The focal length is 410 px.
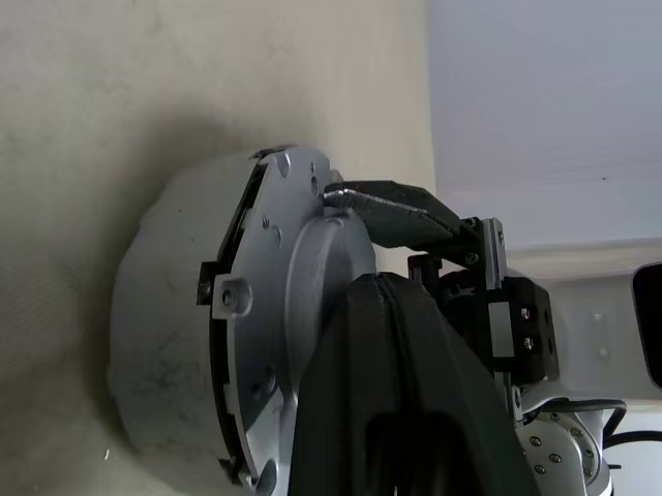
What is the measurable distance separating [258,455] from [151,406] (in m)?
0.02

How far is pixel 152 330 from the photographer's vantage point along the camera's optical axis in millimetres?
75

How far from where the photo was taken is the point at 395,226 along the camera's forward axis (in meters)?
0.14

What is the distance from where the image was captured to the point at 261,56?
0.15m

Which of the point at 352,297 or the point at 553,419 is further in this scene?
the point at 553,419

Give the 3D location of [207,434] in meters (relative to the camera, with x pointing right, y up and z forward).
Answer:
(-0.022, -0.034, 0.075)

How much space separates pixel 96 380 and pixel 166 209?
38mm

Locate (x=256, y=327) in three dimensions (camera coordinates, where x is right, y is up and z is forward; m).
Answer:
(-0.014, -0.014, 0.076)

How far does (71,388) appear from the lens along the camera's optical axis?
0.08m

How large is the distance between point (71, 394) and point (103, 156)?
0.161 ft

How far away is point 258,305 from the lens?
0.254 ft

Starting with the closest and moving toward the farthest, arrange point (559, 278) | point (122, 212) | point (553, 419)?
1. point (122, 212)
2. point (559, 278)
3. point (553, 419)

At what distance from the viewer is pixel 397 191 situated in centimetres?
12.6

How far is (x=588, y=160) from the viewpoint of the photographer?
0.78 meters

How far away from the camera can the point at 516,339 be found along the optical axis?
0.477ft

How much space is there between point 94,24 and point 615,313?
0.17m

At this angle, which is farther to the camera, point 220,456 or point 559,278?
point 559,278

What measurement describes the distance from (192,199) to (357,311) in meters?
0.04

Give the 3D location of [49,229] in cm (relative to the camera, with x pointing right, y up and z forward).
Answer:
(-5.2, 0.4, 7.6)

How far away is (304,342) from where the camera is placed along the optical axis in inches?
3.44

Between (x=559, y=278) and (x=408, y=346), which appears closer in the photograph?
(x=408, y=346)

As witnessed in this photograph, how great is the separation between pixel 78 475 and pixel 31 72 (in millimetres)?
77

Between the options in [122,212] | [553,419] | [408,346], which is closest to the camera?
[408,346]
